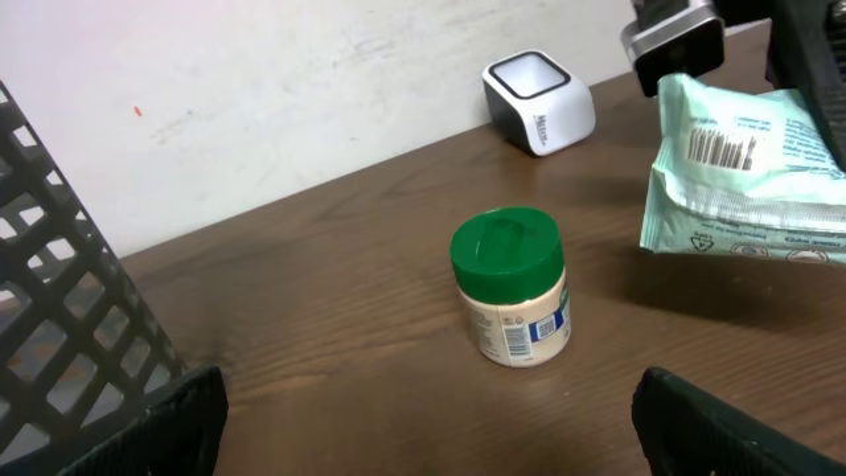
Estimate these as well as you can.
(1) How far is the jar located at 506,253 from the end of the gripper fingers? Use metres.
Solution: 0.160 m.
(2) sideways + vertical offset from gripper axis to the barcode located at 718,150
Use metres.
Solution: Right: 0.124 m; up: 0.027 m.
(3) How much more forward travel do the fingers need to be level with the packet? Use metres.
Solution: 0.097 m.
(4) Is the packet right of the gripper or left of it?
Solution: Right.
(5) How far above or below the gripper's pointing line does the packet sit in the in-hand camera? Use metres.
Solution: Up: 0.014 m.
(6) Ignoring left-right and up-down, how far ahead of the fingers along the tool axis is the barcode located at 718,150? Use metres.
Solution: 0.107 m.
